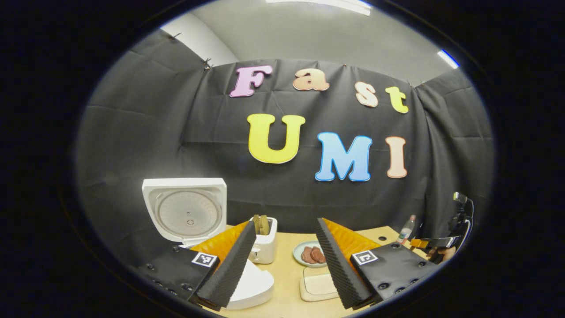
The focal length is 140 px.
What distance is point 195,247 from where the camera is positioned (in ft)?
0.25

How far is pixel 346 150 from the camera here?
0.81 meters

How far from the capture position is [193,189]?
1.052ft

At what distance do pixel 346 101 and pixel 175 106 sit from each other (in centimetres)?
120.3

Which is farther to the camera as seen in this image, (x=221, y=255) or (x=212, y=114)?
(x=212, y=114)

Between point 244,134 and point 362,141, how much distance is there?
2.465ft

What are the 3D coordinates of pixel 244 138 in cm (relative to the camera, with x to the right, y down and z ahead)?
(-24.4, -16.5, 85.2)

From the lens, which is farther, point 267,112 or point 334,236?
point 267,112

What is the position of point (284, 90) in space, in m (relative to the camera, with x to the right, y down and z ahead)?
(0.010, -0.546, 0.847)

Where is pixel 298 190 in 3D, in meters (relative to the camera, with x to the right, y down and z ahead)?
(0.089, 0.195, 0.826)

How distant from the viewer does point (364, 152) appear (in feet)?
2.57

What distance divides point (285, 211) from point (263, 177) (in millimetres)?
279

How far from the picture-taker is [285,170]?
0.83m

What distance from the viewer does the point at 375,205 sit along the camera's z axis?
30.40 inches

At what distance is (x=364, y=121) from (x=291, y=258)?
1.00m

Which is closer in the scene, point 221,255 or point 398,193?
point 221,255

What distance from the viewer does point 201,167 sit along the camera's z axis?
857 mm

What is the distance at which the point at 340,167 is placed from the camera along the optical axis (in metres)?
0.80

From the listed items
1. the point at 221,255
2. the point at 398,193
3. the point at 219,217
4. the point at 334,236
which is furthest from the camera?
the point at 398,193

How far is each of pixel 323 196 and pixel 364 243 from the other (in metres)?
0.77

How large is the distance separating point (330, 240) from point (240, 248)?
76mm

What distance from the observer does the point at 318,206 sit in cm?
81.6

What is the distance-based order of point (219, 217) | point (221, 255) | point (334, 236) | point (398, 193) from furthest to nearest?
point (398, 193), point (219, 217), point (334, 236), point (221, 255)
